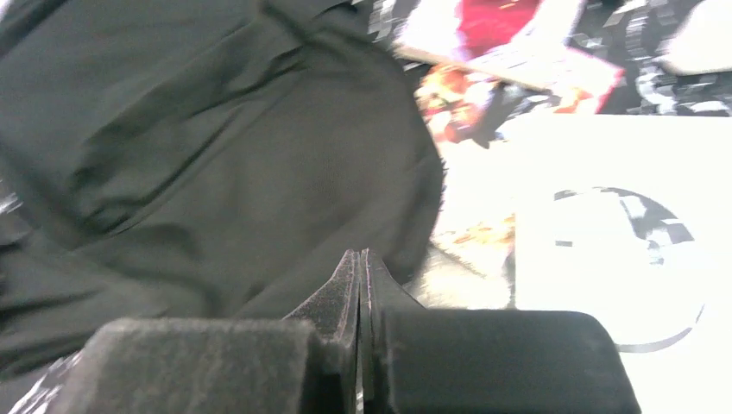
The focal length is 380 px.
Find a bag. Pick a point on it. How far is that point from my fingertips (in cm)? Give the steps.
Where the fingertips would meet: pixel (361, 258), depth ≈ 14.9 cm
Bag: pixel (219, 154), depth ≈ 31.4 cm
Forward = object depth - fingertip depth = 31.4 - 14.9 = 16.5 cm
Right of the fingertips ≈ -12.2 cm
Down from the fingertips ≈ -6.6 cm
Straight-line distance = √(forward² + right² + down²) = √(16.5² + (-12.2)² + (-6.6)²) = 21.6 cm
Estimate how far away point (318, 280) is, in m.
0.253
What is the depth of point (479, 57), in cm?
31.1
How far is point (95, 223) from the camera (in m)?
0.292
